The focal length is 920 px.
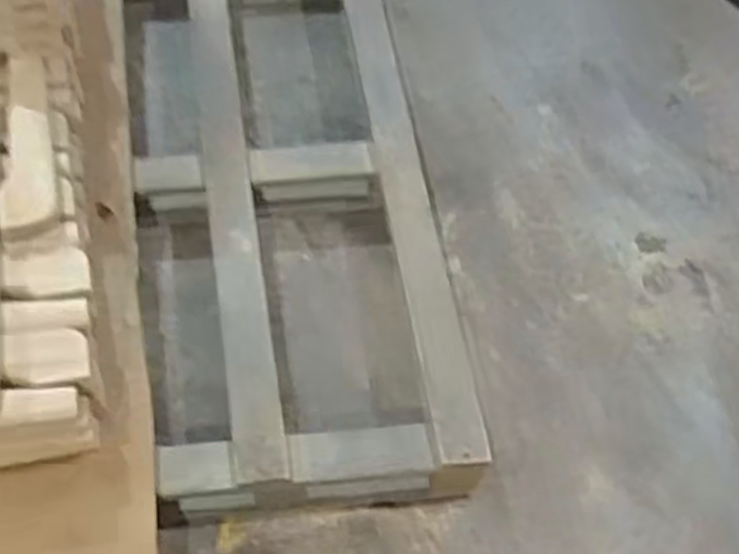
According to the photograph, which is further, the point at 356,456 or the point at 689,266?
the point at 689,266

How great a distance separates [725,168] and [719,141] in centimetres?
5.9

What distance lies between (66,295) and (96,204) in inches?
8.45

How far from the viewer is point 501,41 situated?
160.4cm

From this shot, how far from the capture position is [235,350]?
111.2 cm

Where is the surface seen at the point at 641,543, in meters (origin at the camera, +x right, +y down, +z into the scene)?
(0.329, 0.326, 1.172)

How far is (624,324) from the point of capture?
1.33m

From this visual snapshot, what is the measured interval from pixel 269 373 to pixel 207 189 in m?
0.29

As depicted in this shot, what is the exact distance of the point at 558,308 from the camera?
4.391ft

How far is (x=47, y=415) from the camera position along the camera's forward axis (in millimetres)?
898

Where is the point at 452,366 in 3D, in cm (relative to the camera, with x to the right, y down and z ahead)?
(10.4, 11.4, 119.5)

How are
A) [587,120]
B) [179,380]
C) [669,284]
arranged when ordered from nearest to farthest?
[179,380]
[669,284]
[587,120]

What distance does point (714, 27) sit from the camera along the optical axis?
1.66 m

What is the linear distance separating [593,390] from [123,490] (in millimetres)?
639

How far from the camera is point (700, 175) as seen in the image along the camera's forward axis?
58.63 inches

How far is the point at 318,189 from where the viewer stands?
4.435 feet

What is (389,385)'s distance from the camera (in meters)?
1.26

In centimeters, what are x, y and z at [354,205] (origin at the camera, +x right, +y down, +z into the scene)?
(-2.4, -10.6, 138.1)

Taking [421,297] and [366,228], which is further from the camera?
[366,228]

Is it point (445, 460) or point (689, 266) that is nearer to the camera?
point (445, 460)

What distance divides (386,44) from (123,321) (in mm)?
707

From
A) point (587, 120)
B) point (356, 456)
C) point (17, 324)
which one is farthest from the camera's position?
point (587, 120)

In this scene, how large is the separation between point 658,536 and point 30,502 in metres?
0.75
